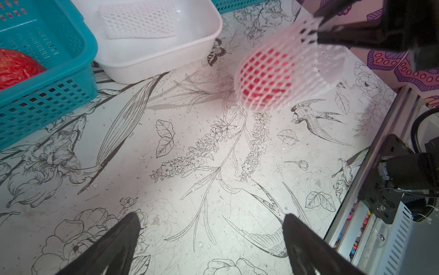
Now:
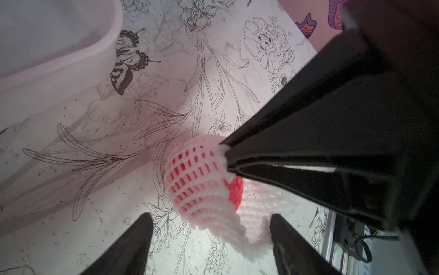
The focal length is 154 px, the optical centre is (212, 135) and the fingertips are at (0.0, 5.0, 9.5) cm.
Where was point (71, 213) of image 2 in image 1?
[186, 109]
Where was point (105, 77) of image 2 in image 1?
[205, 57]
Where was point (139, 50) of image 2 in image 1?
[221, 47]
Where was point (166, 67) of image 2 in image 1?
[234, 56]
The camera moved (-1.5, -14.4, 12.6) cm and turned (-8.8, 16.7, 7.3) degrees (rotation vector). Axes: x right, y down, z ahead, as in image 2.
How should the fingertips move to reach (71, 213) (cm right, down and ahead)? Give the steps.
In image 1: (186, 109)
Lens distortion: small
Corrected for the turn = (186, 109) rotated by (8.8, -16.7, -7.3) degrees = (128, 87)
Disparity in y = 87 - 213 = -126 px
Pixels from centre = 87 - 135 = -48 px
Depth = (focal length * move down - pixels from centre * move ahead) / disparity = (154 * (-14.4) - (-48) * 12.6) / (-126) = (-2217.6 - (-604.8)) / (-126) = -1612.8 / (-126) = 12.8 cm
Right of the camera ≈ -11.7 cm
Down from the camera ≈ 6.1 cm
From the fingertips = (right, down, depth) - fingertips = (-11.7, 6.1, 12.8) - (0.0, 5.0, 9.5) = (-11.7, 1.1, 3.3) cm
Between the fingers? no
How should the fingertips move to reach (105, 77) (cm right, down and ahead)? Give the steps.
In image 1: (205, 57)
Lens distortion: small, but non-square pixels can throw off triangulation
Depth by eye ≈ 16.3 cm
Right of the camera ≈ -11.3 cm
Down from the camera ≈ -5.7 cm
From the fingertips = (right, down, depth) - fingertips = (-11.3, -5.7, 16.3) - (0.0, 5.0, 9.5) = (-11.3, -10.7, 6.8) cm
Between the fingers? no
